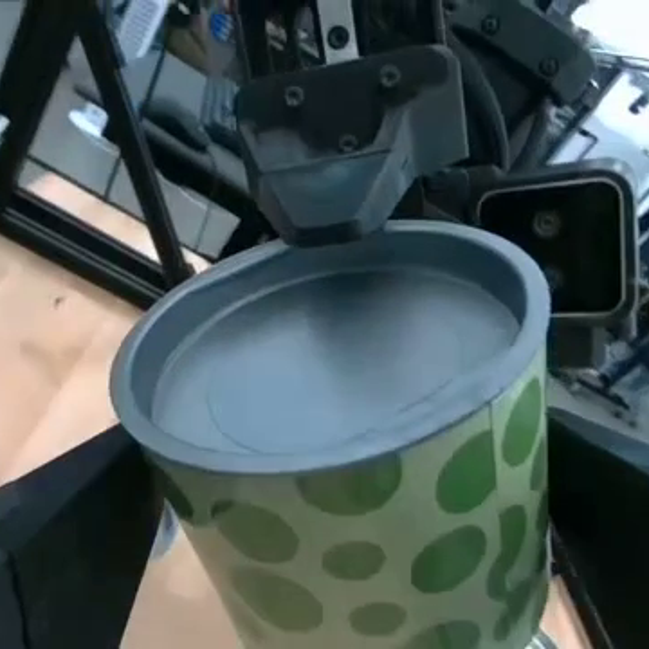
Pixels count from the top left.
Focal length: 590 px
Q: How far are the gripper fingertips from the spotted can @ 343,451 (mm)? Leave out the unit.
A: 43
